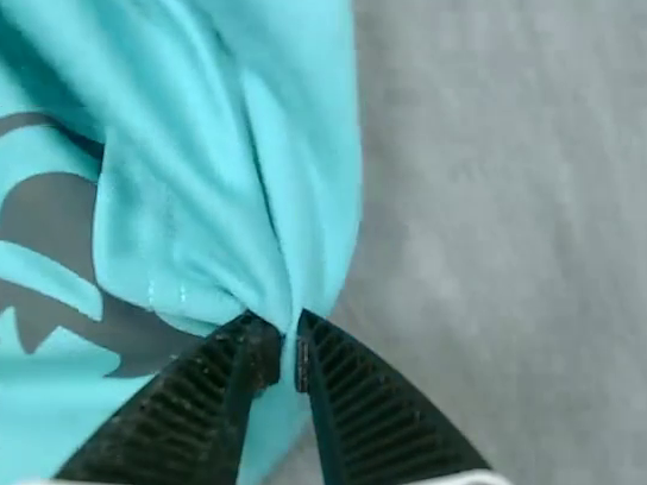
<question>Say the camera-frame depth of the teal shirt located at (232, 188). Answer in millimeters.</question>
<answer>Roughly 144 millimeters from the viewpoint.</answer>
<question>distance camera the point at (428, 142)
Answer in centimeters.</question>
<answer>Close to 17.2 centimeters.</answer>
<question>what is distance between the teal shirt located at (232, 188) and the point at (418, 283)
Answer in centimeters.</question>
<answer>approx 6.8 centimeters</answer>
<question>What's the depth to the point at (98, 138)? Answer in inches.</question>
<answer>Somewhere near 5.8 inches.</answer>
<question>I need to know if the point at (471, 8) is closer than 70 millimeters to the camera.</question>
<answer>No.</answer>
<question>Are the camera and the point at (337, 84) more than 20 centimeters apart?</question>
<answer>No.</answer>
